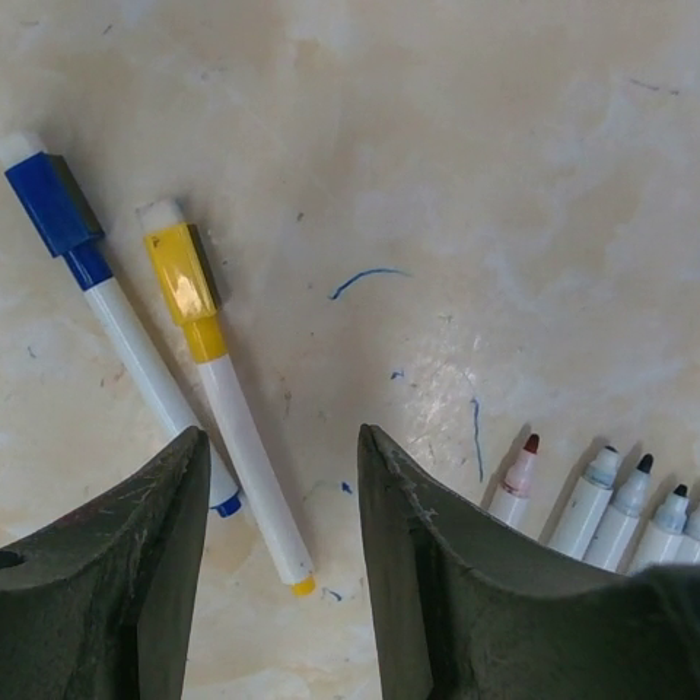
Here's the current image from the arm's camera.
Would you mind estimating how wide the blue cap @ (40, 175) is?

1.4 cm

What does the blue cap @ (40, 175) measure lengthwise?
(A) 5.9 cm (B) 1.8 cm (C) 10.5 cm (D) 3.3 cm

D

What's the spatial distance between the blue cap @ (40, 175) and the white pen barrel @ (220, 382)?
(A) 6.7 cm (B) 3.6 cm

A

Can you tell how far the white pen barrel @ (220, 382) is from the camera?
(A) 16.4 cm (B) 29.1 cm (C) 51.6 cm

A

